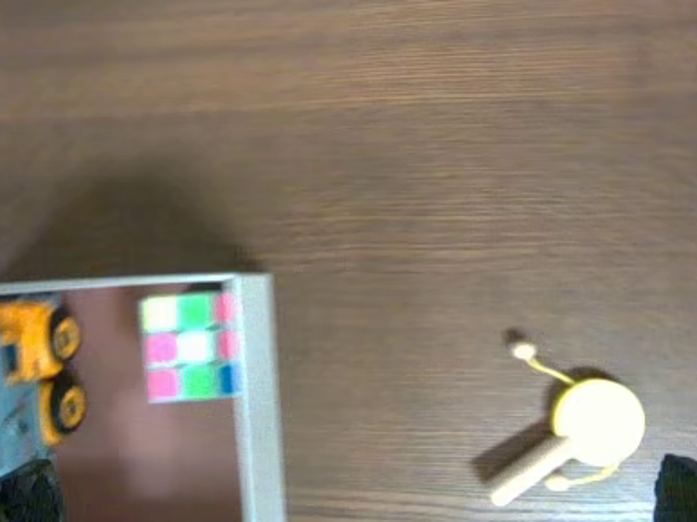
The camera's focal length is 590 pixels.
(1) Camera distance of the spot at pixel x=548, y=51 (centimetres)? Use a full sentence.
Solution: From the viewpoint of this photo, the spot at pixel x=548, y=51 is 36.1 centimetres away.
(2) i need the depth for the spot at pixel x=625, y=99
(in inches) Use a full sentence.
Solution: Along the camera's viewing axis, the spot at pixel x=625, y=99 is 14.1 inches out.
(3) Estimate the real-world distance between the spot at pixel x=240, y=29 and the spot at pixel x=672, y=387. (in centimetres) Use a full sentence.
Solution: The spot at pixel x=240, y=29 and the spot at pixel x=672, y=387 sit about 34.7 centimetres from each other.
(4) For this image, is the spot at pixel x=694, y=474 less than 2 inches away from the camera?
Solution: Nope.
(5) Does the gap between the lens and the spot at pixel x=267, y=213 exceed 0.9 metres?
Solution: Nope.
